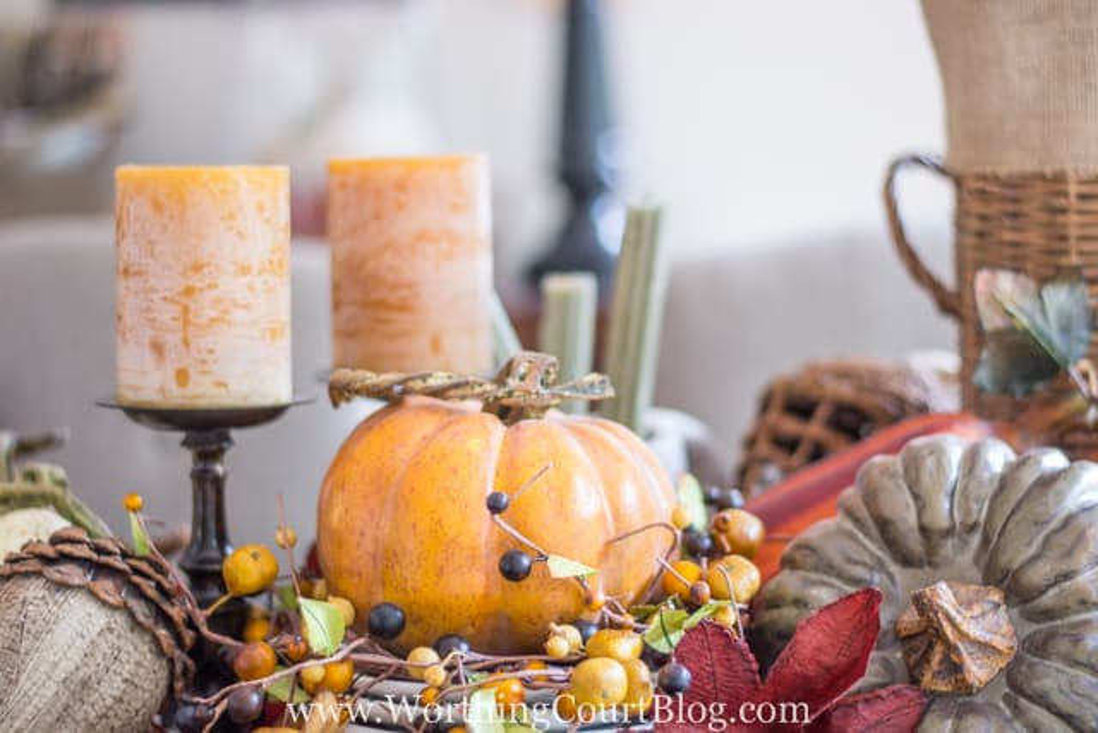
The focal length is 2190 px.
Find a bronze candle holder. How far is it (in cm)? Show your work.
Location: (205, 478)
Endpoints: (205, 409), (208, 605)
Apparent size = √((208 - 205)² + (605 - 409)²) = 196 px
Physical size ≈ 8.8 cm
Distance = focal length · physical size / apparent size = 2190 · 8.8 / 196 = 98.3 cm
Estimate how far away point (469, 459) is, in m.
0.92
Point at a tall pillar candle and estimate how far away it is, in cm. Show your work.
Location: (203, 285)
Endpoints: (201, 169), (205, 407)
Apparent size = √((205 - 201)² + (407 - 169)²) = 238 px
Physical size ≈ 10.5 cm
Distance = focal length · physical size / apparent size = 2190 · 10.5 / 238 = 96.6 cm
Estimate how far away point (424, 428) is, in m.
0.94
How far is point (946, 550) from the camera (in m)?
0.91
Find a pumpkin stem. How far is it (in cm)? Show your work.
Location: (496, 393)
Endpoints: (328, 387), (613, 390)
Apparent size = √((613 - 328)² + (390 - 387)²) = 285 px
Physical size ≈ 12.2 cm
Distance = focal length · physical size / apparent size = 2190 · 12.2 / 285 = 93.7 cm
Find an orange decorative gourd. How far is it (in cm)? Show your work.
Location: (448, 519)
Endpoints: (321, 505), (671, 502)
Apparent size = √((671 - 321)² + (505 - 502)²) = 350 px
Physical size ≈ 14.7 cm
Distance = focal length · physical size / apparent size = 2190 · 14.7 / 350 = 92.0 cm
